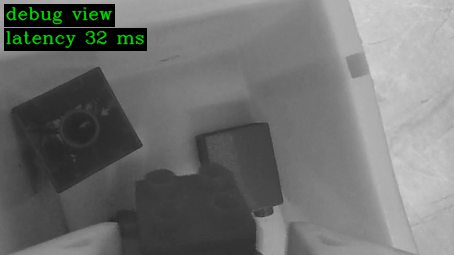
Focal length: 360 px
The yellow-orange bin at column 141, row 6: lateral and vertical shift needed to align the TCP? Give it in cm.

1.6 to the left, 5.4 up

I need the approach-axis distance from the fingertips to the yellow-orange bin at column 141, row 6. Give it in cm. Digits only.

3.0

